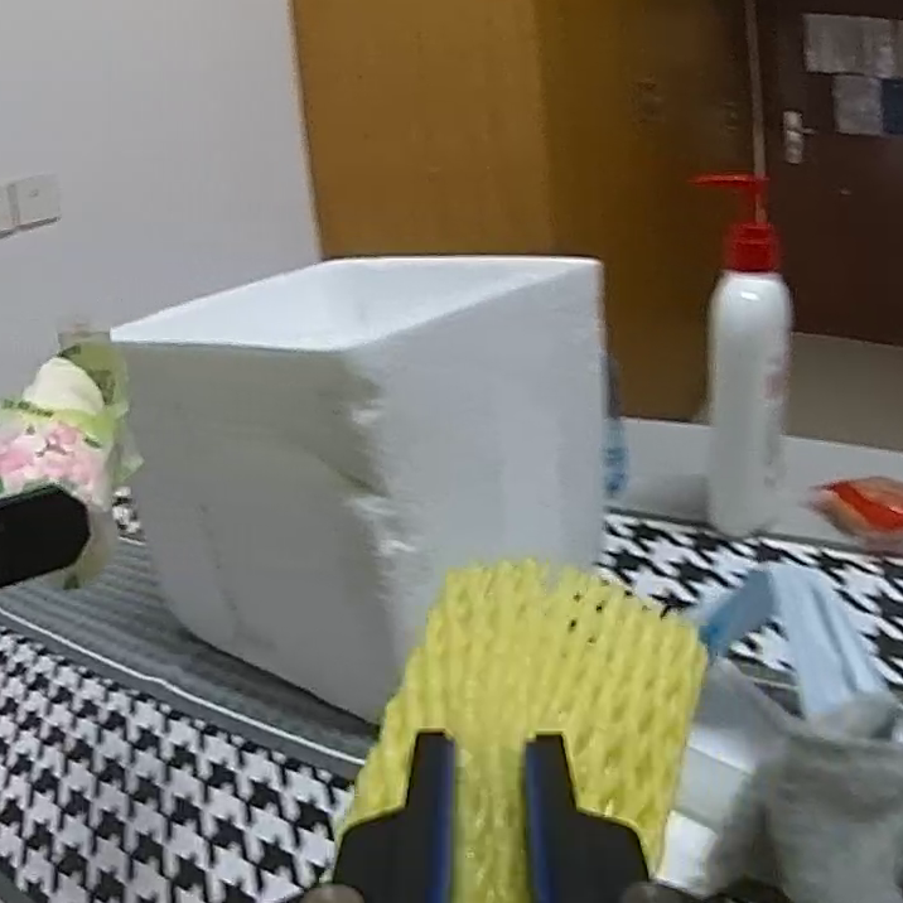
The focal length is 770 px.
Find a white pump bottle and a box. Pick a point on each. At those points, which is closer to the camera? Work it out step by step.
White pump bottle: pixel (743, 405), depth ≈ 38.5 cm
Box: pixel (385, 455), depth ≈ 24.9 cm
Compare the depths: 24.9 < 38.5
Closer: box
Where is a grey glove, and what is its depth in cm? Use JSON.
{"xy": [875, 821], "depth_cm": 19.4}
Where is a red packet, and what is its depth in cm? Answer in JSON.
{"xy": [888, 506], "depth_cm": 39.3}
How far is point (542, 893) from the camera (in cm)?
8.4
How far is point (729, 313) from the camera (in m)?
0.370
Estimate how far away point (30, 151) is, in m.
0.978
